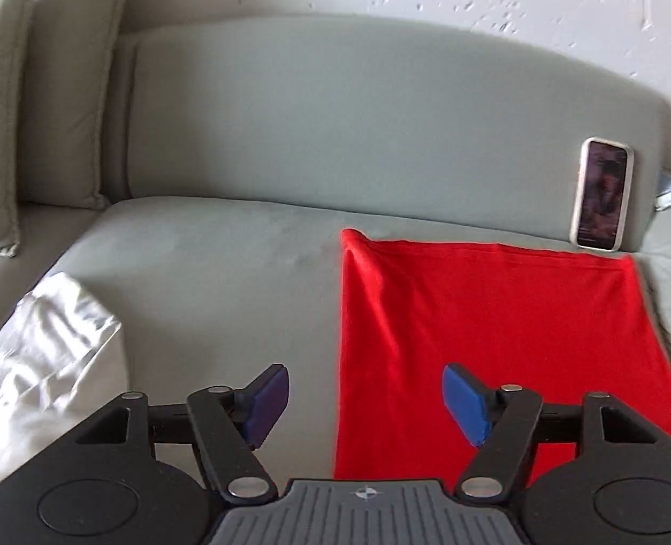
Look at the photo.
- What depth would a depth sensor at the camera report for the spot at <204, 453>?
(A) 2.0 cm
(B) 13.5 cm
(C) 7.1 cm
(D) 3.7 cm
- (C)
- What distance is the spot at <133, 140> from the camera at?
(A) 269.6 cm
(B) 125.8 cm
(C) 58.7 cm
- (C)
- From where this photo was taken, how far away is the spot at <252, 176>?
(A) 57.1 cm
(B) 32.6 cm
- (A)
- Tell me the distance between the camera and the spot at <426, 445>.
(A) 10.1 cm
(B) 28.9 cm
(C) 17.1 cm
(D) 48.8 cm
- (B)
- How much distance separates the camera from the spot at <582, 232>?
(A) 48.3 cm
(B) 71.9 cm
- (A)
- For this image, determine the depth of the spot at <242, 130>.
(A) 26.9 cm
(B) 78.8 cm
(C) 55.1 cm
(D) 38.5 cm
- (C)
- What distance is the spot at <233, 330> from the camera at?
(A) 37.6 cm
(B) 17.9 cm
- (A)
